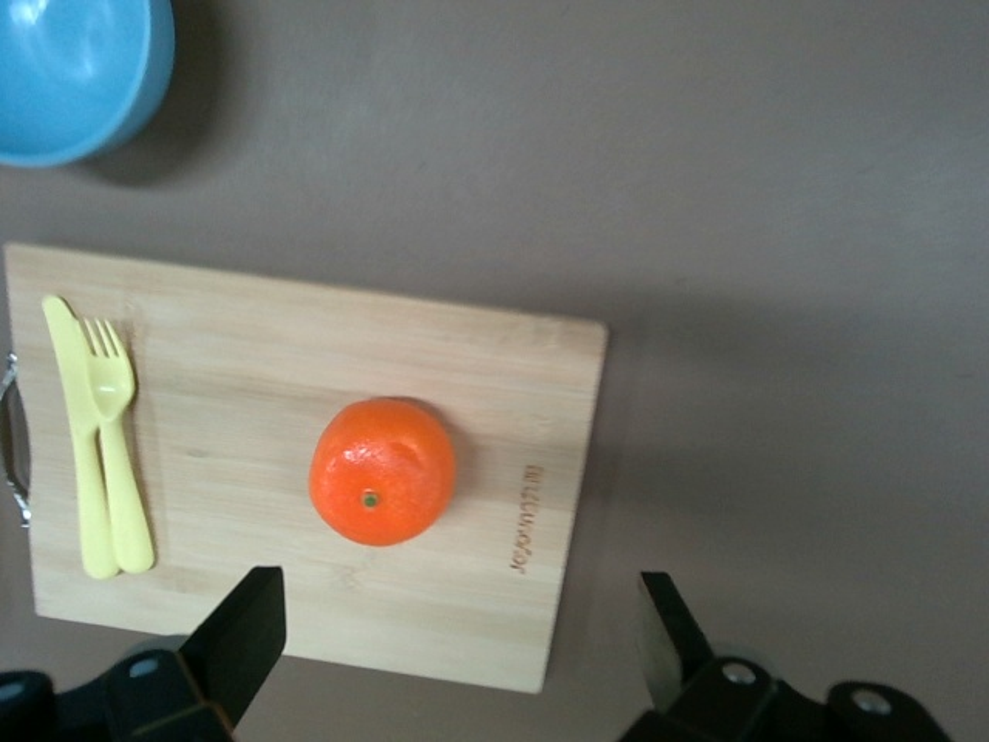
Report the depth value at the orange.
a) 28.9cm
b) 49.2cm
a
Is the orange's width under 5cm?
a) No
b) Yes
a
